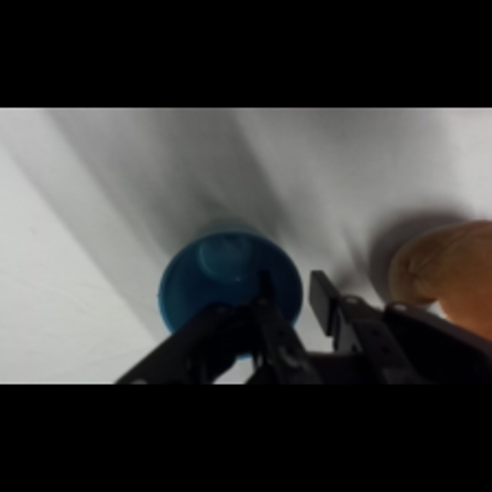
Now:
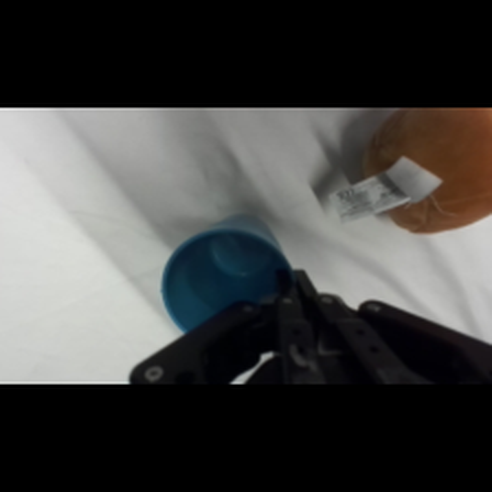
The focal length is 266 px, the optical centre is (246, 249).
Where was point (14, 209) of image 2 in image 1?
[13, 276]
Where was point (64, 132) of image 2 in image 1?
[78, 205]
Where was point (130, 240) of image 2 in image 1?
[137, 315]
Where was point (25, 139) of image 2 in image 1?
[33, 208]
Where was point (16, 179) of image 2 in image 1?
[19, 246]
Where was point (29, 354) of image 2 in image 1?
out of view
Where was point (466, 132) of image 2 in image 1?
out of view
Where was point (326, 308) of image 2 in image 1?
on the gripper
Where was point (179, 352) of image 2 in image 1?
on the gripper
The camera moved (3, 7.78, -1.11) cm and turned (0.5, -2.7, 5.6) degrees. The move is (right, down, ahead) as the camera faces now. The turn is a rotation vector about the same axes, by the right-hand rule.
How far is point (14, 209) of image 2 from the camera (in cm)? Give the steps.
Match in image 1: (13, 276)
Lens distortion: small
Corrected for the turn = (13, 276) rotated by (-0.5, 2.7, -5.6) degrees = (38, 298)
Shift in y = 298 − 209 = 89 px
Pixels from centre = 298 − 249 = 49 px
Depth = (focal length × move down − pixels from centre × move ahead) ÷ shift = (266 × 7.78 − 49 × (-1.11)) ÷ 89 = (2069.48 − (-54.39)) ÷ 89 = 2123.87 ÷ 89 = 23.9 cm
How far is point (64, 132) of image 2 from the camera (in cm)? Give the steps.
Match in image 1: (78, 205)
Lens distortion: small
Corrected for the turn = (78, 205) rotated by (-0.5, 2.7, -5.6) degrees = (92, 224)
Shift in y = 224 − 132 = 92 px
Pixels from centre = 224 − 249 = -25 px
Depth = (focal length × move down − pixels from centre × move ahead) ÷ shift = (266 × 7.78 − (-25) × (-1.11)) ÷ 92 = (2069.48 − 27.75) ÷ 92 = 2041.73 ÷ 92 = 22.2 cm
